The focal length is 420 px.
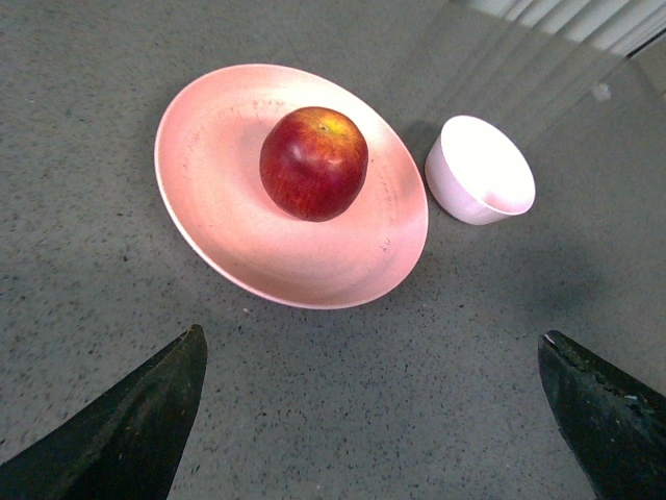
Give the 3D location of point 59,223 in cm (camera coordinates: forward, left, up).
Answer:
(25.0, 16.5, 2.0)

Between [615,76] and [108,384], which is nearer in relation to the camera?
[108,384]

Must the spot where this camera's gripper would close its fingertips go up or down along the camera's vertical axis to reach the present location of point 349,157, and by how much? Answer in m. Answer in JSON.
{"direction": "up", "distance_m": 0.088}

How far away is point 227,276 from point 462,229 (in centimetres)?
24.7

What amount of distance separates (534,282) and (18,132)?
17.60 inches

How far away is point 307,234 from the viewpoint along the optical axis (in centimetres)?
32.1

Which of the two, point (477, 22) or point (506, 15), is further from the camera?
point (506, 15)

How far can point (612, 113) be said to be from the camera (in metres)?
0.714

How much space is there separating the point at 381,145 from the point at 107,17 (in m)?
0.250

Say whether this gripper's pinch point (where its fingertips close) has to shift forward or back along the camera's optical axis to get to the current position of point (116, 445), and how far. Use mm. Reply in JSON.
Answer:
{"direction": "back", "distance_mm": 35}

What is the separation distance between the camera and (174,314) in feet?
0.835

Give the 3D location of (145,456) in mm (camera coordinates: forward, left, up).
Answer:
(75, 34, -36)

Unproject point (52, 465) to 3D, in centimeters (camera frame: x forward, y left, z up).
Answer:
(6.0, 4.1, -3.1)

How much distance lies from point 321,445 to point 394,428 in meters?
0.056

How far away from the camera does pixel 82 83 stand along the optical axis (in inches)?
11.71

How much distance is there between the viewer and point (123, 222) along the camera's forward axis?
26.6 centimetres

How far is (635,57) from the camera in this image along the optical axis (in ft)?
3.036

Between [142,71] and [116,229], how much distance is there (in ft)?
0.471

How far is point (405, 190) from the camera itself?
36.8cm

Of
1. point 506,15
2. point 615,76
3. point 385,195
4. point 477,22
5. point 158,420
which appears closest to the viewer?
point 158,420

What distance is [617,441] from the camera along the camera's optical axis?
76 millimetres

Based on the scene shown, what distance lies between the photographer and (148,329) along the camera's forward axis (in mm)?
245

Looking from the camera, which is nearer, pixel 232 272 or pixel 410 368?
pixel 232 272

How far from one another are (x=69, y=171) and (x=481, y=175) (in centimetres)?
38.2

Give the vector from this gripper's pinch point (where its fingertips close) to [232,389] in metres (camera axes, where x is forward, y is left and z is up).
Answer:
(0.148, 0.069, -0.059)

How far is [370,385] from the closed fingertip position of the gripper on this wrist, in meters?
0.201

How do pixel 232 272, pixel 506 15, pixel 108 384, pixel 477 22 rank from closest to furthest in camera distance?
pixel 108 384 → pixel 232 272 → pixel 477 22 → pixel 506 15
